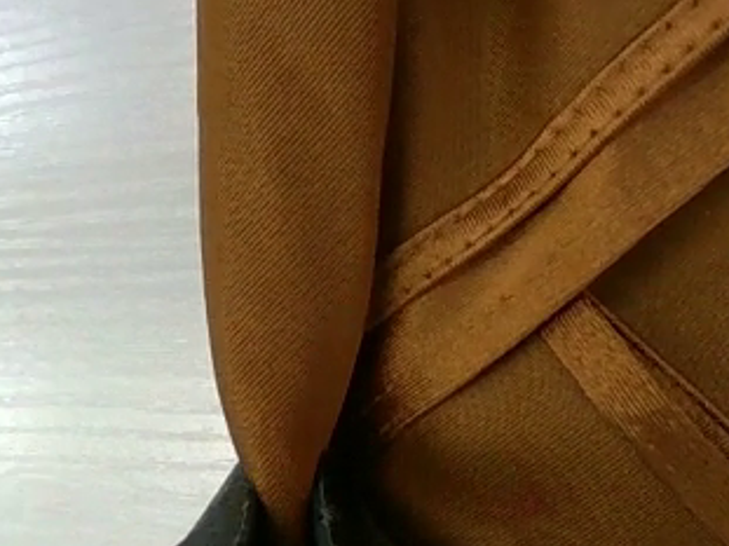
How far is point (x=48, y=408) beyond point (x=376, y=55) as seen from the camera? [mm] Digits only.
41

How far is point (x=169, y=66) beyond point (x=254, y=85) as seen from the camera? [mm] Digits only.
34

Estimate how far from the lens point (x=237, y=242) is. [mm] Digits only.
128

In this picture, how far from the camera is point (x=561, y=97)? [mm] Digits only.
132

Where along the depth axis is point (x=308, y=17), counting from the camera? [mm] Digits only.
128

